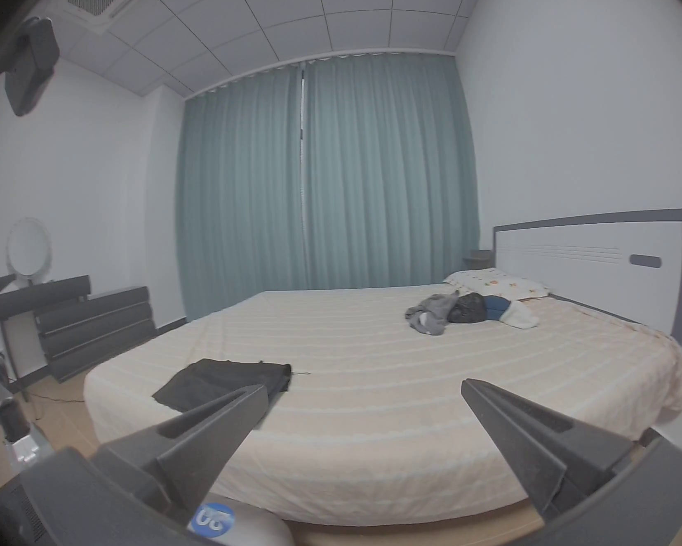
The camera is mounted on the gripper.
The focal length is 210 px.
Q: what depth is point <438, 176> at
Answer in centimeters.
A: 178 centimeters
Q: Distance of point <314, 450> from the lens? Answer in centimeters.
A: 29 centimeters
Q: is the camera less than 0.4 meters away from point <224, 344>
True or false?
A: False
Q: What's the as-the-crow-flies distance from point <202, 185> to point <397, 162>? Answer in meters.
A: 2.12 meters
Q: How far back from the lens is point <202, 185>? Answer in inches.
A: 84 inches
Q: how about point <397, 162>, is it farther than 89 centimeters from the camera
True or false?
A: True
